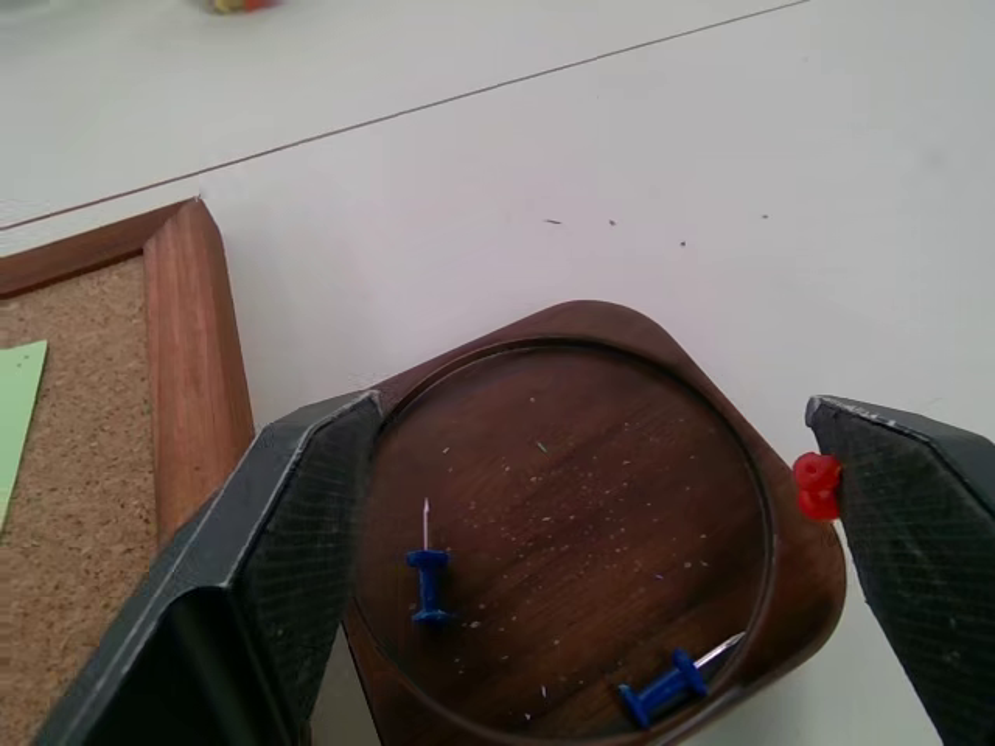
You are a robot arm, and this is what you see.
**How long is the red pushpin please, in centimeters? Just the number.**
1.1

**Where along the depth axis is the dark wooden tray, counting from the camera, in centimeters? Just the number.**
15.8

**Kindly provide the distance between the dark wooden tray and the red pushpin. (Unit: centimeters) Just the number.**
7.4

**I want to know how far the red pushpin is from the camera. (Unit: centimeters) Just the number.**
9.7

